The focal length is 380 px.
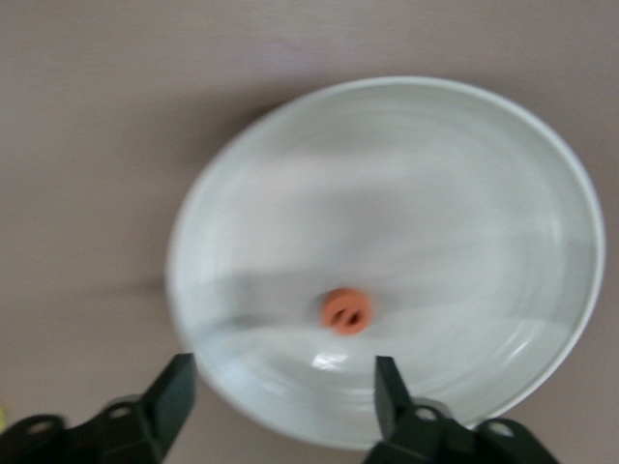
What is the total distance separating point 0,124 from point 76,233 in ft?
0.196

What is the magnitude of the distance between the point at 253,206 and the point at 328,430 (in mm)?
139

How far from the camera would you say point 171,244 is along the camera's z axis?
19.5 cm

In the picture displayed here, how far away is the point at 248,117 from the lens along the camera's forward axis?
0.556ft

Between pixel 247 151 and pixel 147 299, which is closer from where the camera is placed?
pixel 247 151

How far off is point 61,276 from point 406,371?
202 millimetres

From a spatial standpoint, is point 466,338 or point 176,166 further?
point 466,338

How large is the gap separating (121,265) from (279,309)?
8.9cm

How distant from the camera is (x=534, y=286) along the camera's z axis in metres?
0.189

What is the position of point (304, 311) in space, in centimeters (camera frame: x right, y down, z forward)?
(-0.4, 4.3, 20.4)

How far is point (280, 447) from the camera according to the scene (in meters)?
0.254

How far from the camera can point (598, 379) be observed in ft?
0.731

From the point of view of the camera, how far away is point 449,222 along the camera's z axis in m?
0.183

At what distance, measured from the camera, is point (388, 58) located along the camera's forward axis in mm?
159

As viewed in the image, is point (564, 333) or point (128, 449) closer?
point (128, 449)

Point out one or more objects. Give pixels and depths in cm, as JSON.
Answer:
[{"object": "beige plate", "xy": [387, 174], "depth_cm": 17.4}]

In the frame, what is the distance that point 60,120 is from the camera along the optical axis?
172mm

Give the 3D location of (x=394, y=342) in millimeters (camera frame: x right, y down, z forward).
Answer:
(46, 62, 211)
